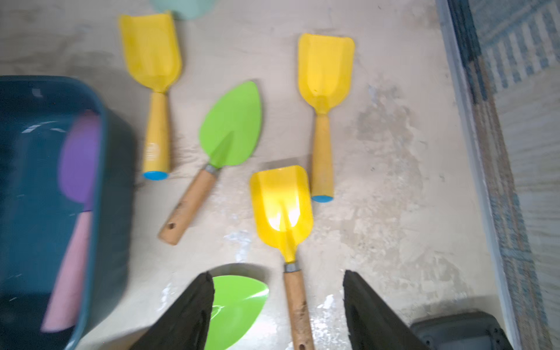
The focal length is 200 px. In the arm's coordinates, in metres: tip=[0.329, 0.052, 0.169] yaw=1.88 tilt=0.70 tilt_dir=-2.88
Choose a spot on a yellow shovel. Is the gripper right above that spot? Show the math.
Yellow shovel: pixel (282, 209)
Where the gripper would land: (272, 248)
Gap right in the image ≈ 0.011 m
Gap up in the image ≈ 0.043 m
Image right, in the arm's axes = (cos(yaw), sin(yaw)) = (cos(1.88), sin(1.88)) = (-0.304, 0.953)
Image up, in the arm's axes = (-sin(yaw), cos(yaw)) = (-0.953, -0.304)
Move = gap right * image right + gap up * image up = 0.011 * (-0.304, 0.953) + 0.043 * (-0.953, -0.304) = (-0.044, -0.003) m
Target = tip + move = (0.329, 0.052) + (-0.044, -0.003) = (0.285, 0.049) m
Distance to move = sqrt((-0.044)^2 + (-0.003)^2) = 0.044 m
Lined up (within 0.02 m)? 0.044 >= 0.02, so no
